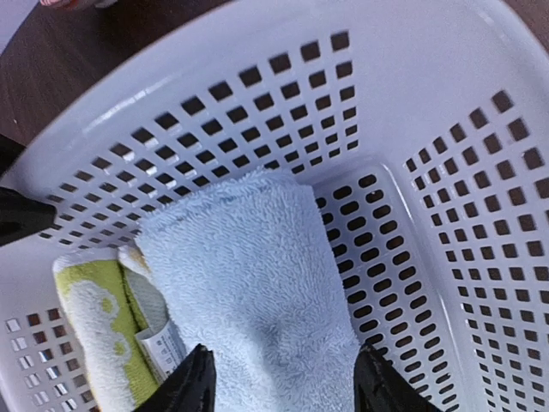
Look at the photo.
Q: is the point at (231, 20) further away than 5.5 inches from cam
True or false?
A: False.
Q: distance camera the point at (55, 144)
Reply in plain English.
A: Measured from the camera, the point at (55, 144) is 3.1 inches away.
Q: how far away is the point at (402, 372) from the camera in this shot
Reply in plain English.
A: Along the camera's viewing axis, the point at (402, 372) is 5.9 inches out.
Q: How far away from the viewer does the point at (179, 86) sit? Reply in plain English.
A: Measured from the camera, the point at (179, 86) is 3.1 inches away.
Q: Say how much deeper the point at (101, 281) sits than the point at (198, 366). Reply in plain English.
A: From the camera, the point at (101, 281) is more distant than the point at (198, 366) by 1.6 inches.
